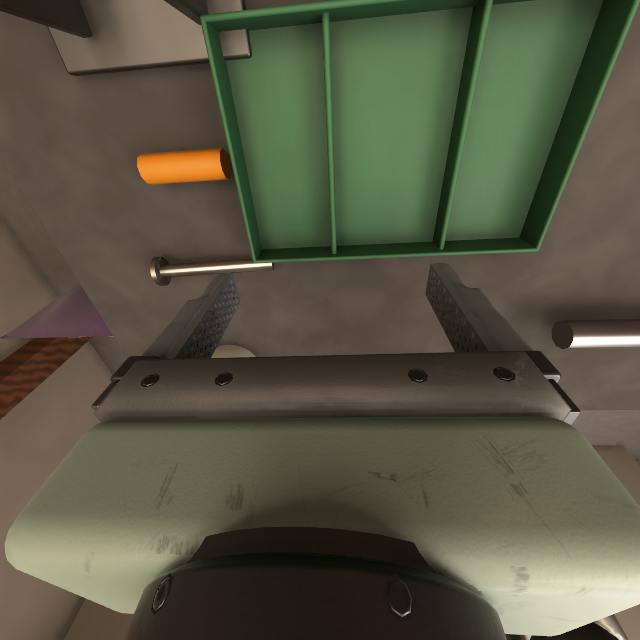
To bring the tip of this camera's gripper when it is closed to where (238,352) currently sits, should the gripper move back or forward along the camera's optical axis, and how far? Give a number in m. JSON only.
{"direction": "forward", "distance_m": 0.141}

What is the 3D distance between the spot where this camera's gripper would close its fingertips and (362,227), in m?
0.091

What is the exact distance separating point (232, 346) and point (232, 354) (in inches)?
0.50

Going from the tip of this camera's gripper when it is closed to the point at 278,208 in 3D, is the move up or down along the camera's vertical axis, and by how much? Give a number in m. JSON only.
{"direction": "up", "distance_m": 0.068}

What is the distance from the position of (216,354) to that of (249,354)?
0.035 m

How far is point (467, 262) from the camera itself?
24.6cm

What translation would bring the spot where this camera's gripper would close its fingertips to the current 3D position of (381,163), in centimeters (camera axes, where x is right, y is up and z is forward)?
(3.9, 9.2, 3.9)

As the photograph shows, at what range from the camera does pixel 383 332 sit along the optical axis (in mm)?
296

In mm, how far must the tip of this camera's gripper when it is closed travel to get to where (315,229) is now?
88

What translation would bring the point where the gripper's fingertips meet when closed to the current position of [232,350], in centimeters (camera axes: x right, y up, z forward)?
(-10.1, -5.4, 14.1)

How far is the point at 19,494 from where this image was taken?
42.52 inches

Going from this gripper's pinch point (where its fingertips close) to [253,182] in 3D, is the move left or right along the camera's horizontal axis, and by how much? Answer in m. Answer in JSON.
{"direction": "left", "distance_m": 0.056}

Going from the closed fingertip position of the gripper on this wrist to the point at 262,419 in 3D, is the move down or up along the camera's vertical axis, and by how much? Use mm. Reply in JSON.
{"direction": "down", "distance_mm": 44}

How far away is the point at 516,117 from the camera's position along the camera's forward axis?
18.3 cm

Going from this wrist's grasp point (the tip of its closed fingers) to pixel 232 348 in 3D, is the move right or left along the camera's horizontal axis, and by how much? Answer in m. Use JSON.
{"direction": "left", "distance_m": 0.102}

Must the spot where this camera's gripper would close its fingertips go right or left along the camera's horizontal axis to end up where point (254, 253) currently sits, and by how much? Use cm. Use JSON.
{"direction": "left", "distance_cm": 5.8}

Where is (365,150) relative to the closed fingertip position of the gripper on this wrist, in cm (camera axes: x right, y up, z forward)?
(2.7, 9.9, 3.5)

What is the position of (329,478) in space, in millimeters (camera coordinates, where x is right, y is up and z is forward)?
(2, -29, 51)

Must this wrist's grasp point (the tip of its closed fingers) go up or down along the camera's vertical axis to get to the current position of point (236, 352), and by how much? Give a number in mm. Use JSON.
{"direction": "down", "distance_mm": 56}
